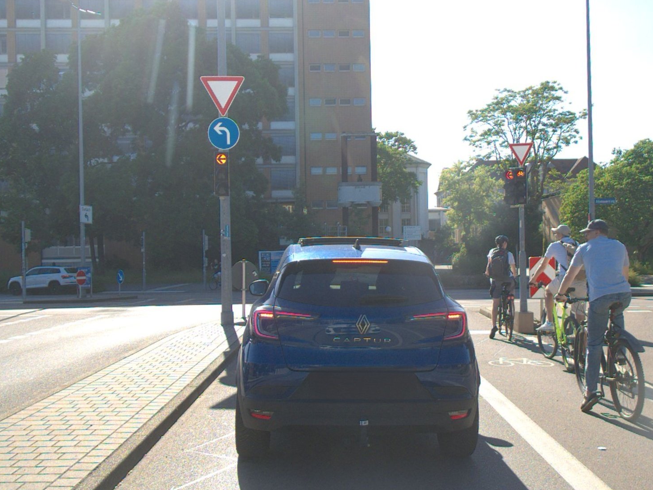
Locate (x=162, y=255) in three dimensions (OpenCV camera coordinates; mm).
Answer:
(-11741, 738, 51948)

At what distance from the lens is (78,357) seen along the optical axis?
10.8 m

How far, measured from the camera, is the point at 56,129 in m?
49.9

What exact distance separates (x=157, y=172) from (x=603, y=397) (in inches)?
1842

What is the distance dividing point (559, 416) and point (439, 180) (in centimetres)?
7332

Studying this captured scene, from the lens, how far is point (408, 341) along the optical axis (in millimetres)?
4886

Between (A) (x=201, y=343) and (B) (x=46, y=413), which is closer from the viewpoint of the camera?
(B) (x=46, y=413)

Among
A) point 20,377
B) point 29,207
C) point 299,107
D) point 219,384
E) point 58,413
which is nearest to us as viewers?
point 58,413

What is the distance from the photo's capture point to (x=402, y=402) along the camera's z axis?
480cm

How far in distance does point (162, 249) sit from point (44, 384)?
44.1 meters

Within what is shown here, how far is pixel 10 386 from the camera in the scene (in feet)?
27.5

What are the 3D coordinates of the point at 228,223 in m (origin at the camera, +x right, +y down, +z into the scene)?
(-7.55, -1.61, 55.94)

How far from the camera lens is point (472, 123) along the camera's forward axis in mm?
69220

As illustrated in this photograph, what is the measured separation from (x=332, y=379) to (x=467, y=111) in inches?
2584

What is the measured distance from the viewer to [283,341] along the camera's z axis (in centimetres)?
493

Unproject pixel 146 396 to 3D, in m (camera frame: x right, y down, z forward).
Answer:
(-1.72, 1.38, 6.96)

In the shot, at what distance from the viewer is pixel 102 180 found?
48.9 m

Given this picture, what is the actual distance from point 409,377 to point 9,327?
14.4m

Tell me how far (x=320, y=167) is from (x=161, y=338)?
224 feet

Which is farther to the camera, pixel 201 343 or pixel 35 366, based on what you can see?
pixel 201 343

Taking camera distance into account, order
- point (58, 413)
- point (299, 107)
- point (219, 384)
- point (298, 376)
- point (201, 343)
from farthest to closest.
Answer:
point (299, 107), point (201, 343), point (219, 384), point (58, 413), point (298, 376)

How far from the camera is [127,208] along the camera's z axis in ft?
164

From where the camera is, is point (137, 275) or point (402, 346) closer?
point (402, 346)
